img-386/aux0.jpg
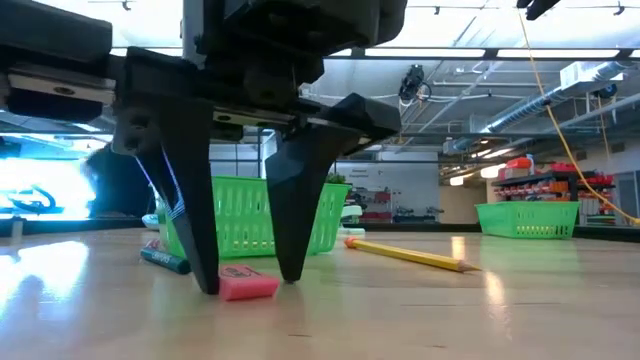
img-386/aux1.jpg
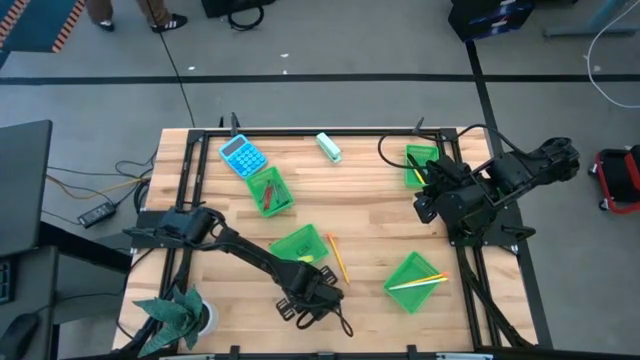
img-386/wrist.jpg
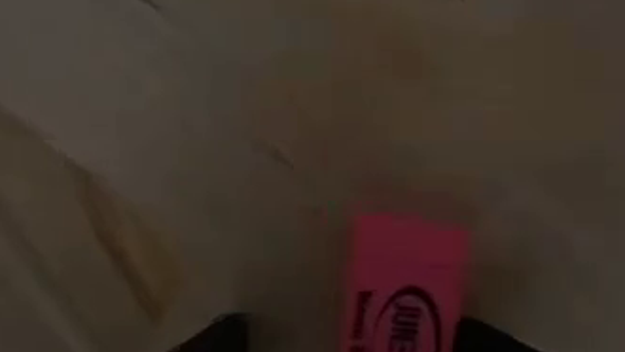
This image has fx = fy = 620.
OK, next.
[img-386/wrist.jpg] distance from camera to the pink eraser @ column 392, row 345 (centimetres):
10
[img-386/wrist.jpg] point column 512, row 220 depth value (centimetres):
11
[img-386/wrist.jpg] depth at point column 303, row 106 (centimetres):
11
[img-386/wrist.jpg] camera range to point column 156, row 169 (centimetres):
11
